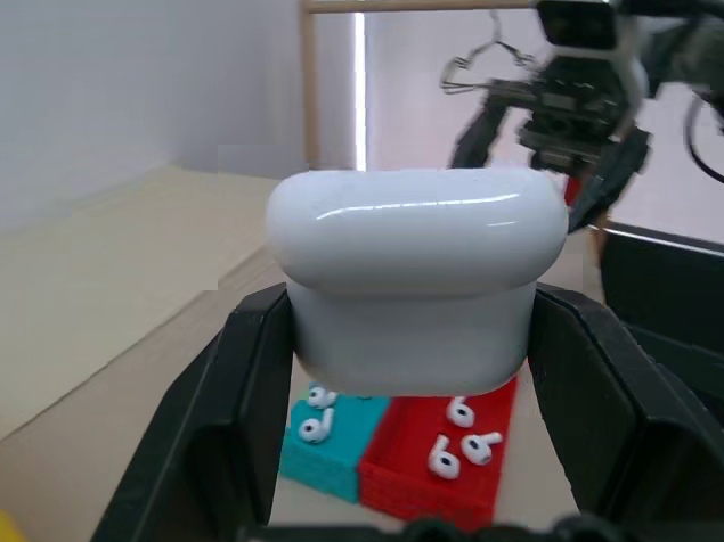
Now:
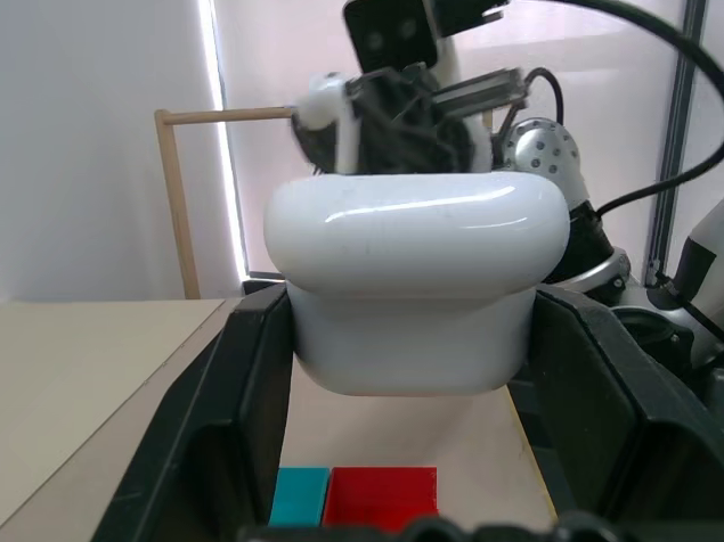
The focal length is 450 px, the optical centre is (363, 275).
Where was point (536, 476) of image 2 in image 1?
hidden
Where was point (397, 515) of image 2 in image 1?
hidden
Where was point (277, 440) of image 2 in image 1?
on the gripper
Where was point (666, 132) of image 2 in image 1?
out of view
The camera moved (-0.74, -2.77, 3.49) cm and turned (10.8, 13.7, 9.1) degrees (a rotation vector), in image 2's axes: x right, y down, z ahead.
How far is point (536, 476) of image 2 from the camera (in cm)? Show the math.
Match in image 1: hidden, so can't triangulate
Depth ≈ 32.2 cm
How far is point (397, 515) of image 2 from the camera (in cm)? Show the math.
Match in image 1: hidden, so can't triangulate
Depth ≈ 29.2 cm
